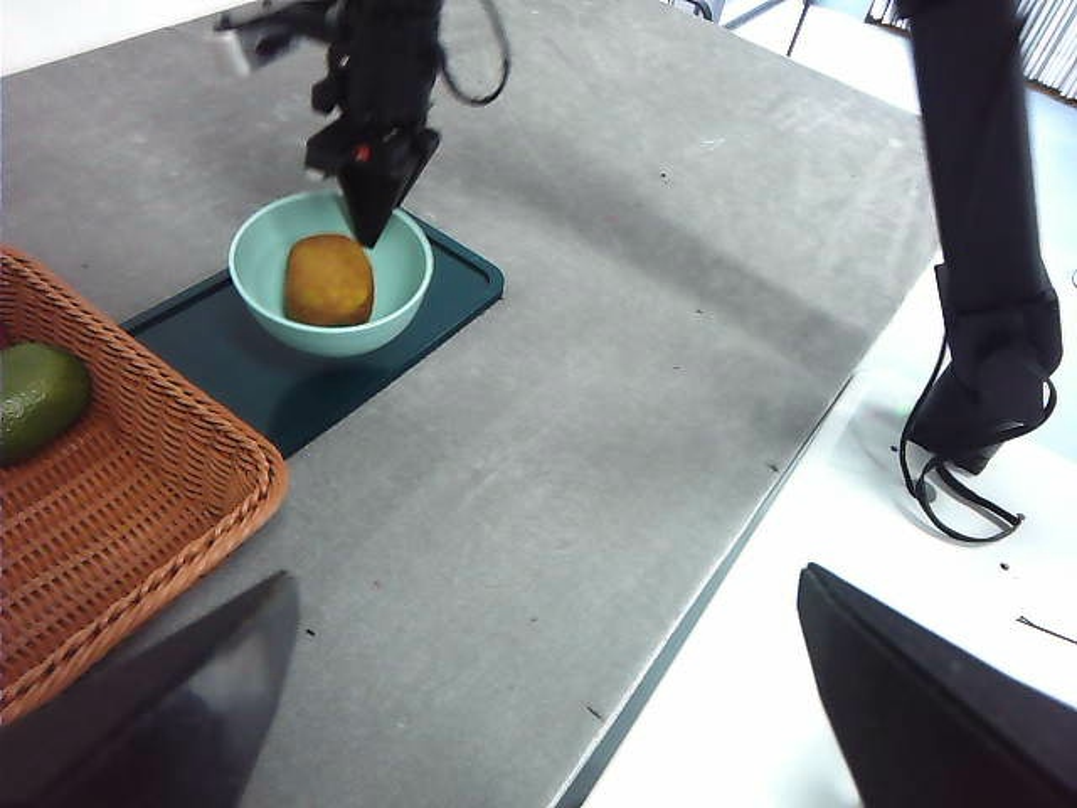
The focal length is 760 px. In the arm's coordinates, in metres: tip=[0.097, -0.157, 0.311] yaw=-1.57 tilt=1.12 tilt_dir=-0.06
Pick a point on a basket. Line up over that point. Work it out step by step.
Basket: at (155, 487)
Spot straight below the gripper: below the image
Offset right in the image: about -0.204 m
Offset up in the image: about 0.212 m
Image right, in the arm's axes = (cos(yaw), sin(yaw)) = (cos(-1.57), sin(-1.57)) = (0.001, -1.000)
Image up, in the arm's axes = (-sin(yaw), cos(yaw)) = (1.000, 0.001)
Move = offset right * image right + offset up * image up = -0.204 * (0.001, -1.000) + 0.212 * (1.000, 0.001) = (0.212, 0.204) m
Goal = tip + move = (0.097, -0.157) + (0.212, 0.204) = (0.309, 0.047) m
Distance to move = sqrt(0.212^2 + 0.204^2) = 0.294 m
Lined up before the move (within 0.02 m)? 0.294 >= 0.02, so no
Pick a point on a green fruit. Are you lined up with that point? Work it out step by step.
Green fruit: at (42, 379)
Spot straight below the gripper: below the image
Offset right in the image: about -0.263 m
Offset up in the image: about 0.244 m
Image right, in the arm's axes = (cos(yaw), sin(yaw)) = (cos(-1.57), sin(-1.57)) = (0.001, -1.000)
Image up, in the arm's axes = (-sin(yaw), cos(yaw)) = (1.000, 0.001)
Move = offset right * image right + offset up * image up = -0.263 * (0.001, -1.000) + 0.244 * (1.000, 0.001) = (0.244, 0.263) m
Goal = tip + move = (0.097, -0.157) + (0.244, 0.263) = (0.341, 0.106) m
Distance to move = sqrt(0.244^2 + 0.263^2) = 0.359 m
Lined up (within 0.02 m)? 0.359 >= 0.02, so no
